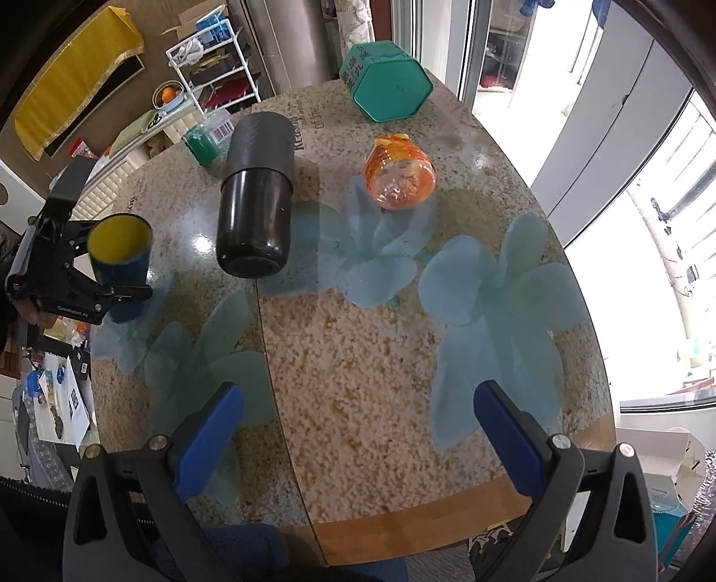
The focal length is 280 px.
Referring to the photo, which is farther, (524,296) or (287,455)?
(524,296)

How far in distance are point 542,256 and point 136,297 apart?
1.353 ft

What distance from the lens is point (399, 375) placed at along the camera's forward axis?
22.1cm

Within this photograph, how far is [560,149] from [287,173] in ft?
1.832

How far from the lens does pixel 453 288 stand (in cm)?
23.8

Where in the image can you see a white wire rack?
[210, 63]

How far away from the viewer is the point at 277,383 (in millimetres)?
228

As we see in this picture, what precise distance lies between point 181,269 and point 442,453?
1.100 ft

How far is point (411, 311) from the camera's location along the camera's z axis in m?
0.236

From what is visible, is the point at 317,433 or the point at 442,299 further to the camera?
the point at 442,299

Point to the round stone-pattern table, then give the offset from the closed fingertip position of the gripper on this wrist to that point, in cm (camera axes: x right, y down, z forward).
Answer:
(381, 358), offset (1.6, 0.9, 9.8)

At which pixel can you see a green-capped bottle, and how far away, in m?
(206,139), 0.277 m

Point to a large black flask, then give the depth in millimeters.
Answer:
[257,211], 209 millimeters

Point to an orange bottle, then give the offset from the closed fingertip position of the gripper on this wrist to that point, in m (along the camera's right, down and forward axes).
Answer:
(401, 175), offset (0.034, -0.149, 0.091)

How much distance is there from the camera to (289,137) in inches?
9.82

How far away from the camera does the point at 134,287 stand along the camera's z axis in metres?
0.198

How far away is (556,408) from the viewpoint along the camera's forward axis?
0.196m

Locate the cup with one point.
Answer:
[119, 251]

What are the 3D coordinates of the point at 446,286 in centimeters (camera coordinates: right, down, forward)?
(7.8, -1.6, 23.9)

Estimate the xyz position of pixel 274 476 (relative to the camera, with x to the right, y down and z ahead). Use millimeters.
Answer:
(-77, 155, 204)

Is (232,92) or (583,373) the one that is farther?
(232,92)

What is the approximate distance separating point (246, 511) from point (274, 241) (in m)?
0.256

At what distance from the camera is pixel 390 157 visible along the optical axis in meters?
0.210
